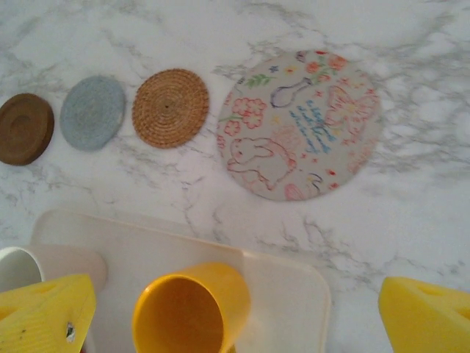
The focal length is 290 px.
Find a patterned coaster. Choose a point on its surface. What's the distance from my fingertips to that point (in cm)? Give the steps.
Where the fingertips would meet: pixel (236, 290), depth ≈ 9.3 cm
Patterned coaster: pixel (299, 123), depth ≈ 32.6 cm
Ahead = object depth - fingertip depth = 32.6 - 9.3 = 23.3 cm
Right of the fingertips ≈ 7.2 cm
Down from the fingertips ≈ -9.9 cm
Total distance = √(ahead² + right² + down²) = √(23.3² + 7.2² + (-9.9)²) = 26.3 cm
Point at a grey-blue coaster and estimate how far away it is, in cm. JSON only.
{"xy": [93, 112], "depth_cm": 39.7}
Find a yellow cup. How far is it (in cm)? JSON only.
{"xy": [192, 309], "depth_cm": 30.9}
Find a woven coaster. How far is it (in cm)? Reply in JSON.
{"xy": [170, 107], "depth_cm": 36.8}
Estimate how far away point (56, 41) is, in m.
0.45
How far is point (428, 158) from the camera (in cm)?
28.6
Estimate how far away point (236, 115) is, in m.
0.34
